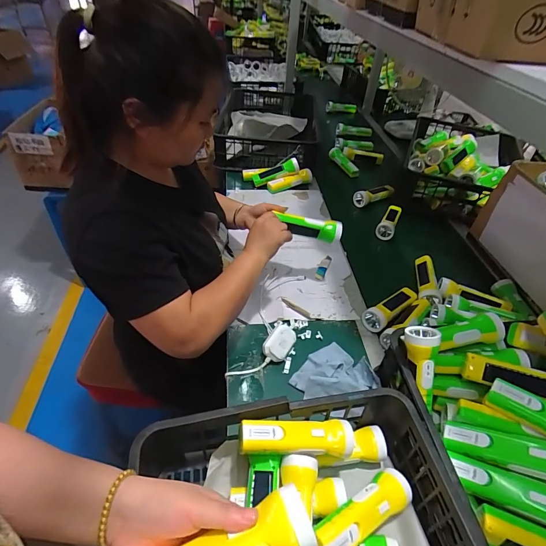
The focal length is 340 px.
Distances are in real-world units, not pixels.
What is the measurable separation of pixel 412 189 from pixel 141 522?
118.3cm

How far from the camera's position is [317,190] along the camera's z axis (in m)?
1.269

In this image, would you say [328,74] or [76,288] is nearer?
[76,288]

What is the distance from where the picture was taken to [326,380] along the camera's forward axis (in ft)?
2.119

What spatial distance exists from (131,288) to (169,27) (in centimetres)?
38.8

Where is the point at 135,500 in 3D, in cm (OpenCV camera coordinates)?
(-11.9, 19.7, 29.1)

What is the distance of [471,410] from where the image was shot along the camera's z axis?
507mm

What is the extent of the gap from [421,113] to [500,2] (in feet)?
4.332

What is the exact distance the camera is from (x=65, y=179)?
57.80 inches

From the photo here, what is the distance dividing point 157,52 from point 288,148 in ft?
2.655

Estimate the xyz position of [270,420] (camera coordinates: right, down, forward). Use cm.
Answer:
(-0.4, 22.2, 50.5)

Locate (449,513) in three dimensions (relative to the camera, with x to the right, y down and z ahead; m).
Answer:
(0.223, 0.304, 0.424)

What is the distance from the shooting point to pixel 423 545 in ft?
1.529

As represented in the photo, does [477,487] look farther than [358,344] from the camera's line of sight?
No

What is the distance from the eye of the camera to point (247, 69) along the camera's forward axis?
7.189 feet

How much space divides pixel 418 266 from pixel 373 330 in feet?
0.944

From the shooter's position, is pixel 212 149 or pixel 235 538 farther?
pixel 212 149

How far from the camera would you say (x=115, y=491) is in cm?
29.6

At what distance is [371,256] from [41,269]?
2044mm

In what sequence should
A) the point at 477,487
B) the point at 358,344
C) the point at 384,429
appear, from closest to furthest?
the point at 477,487
the point at 384,429
the point at 358,344

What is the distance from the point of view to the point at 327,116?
6.415ft

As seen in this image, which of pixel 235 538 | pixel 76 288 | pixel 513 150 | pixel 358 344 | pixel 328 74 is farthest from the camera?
pixel 328 74

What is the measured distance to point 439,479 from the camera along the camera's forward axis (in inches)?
17.62
